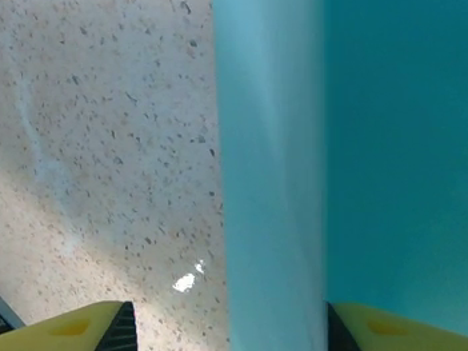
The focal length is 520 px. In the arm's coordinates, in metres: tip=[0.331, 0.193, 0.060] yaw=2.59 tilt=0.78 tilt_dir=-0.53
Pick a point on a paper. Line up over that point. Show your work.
Paper: pixel (430, 74)
Spot straight below the gripper: (366, 212)
Error right in the picture ≈ 0.009 m
Error up in the picture ≈ 0.037 m
Picture right, in the arm's axes = (cos(yaw), sin(yaw)) = (cos(2.59), sin(2.59)) = (-0.852, 0.524)
Picture up, in the arm's axes = (-sin(yaw), cos(yaw)) = (-0.524, -0.852)
Move = error right × picture right + error up × picture up = 0.009 × (-0.852, 0.524) + 0.037 × (-0.524, -0.852) = (-0.027, -0.027) m
Target = tip + move = (0.331, 0.193) + (-0.027, -0.027) = (0.304, 0.166) m
Length of the move = √((-0.027)² + (-0.027)²) = 0.038 m
Lined up to begin with (within 0.02 m)? 0.038 ≥ 0.02, so no
